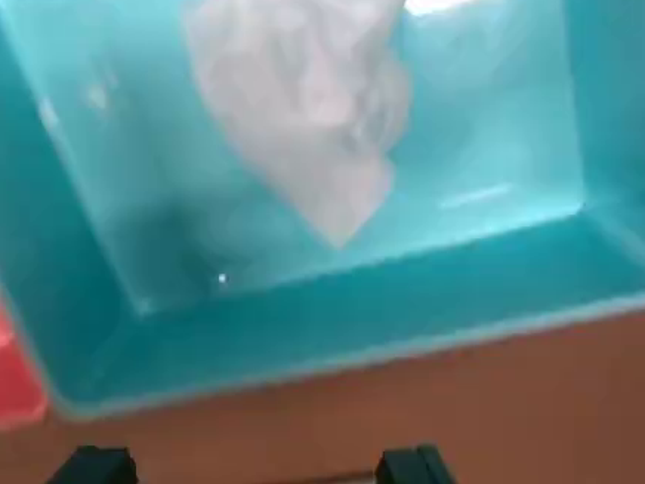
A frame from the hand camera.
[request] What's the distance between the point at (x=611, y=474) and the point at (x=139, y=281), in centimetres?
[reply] I'd say 35.4 centimetres.
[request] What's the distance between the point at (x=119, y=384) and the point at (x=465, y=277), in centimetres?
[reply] I'd say 20.6 centimetres.
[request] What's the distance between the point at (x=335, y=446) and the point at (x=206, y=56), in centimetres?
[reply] I'd say 27.5 centimetres.
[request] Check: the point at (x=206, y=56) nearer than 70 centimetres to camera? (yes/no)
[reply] Yes
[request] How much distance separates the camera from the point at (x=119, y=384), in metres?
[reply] Maybe 0.322 metres.
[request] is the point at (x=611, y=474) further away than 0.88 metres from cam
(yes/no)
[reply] No
